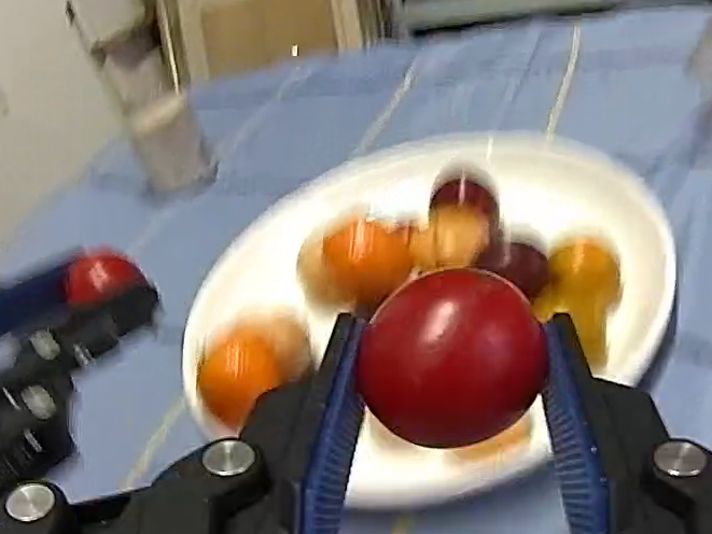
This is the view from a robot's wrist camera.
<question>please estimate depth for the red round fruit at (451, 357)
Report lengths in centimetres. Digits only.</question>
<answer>10.1</answer>
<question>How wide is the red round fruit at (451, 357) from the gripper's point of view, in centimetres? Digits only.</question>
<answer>3.2</answer>
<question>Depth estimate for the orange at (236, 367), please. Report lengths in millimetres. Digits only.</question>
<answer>274</answer>
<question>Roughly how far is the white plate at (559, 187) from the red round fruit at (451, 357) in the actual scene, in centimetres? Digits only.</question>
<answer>30.2</answer>
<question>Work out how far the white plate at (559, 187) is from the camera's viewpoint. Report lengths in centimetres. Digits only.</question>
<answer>39.5</answer>
